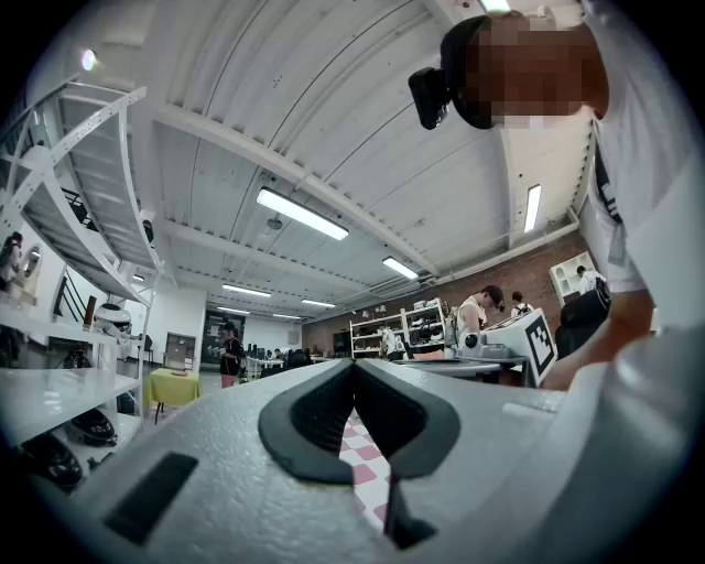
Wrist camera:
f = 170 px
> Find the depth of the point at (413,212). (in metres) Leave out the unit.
2.40
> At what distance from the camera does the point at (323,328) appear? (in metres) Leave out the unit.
5.38
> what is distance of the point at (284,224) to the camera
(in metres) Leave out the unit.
2.43
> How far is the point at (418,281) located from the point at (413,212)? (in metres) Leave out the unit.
2.45
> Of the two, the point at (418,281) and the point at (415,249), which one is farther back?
point at (418,281)
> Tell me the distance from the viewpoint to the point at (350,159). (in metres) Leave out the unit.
1.61
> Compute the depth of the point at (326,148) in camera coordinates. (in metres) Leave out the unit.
1.46
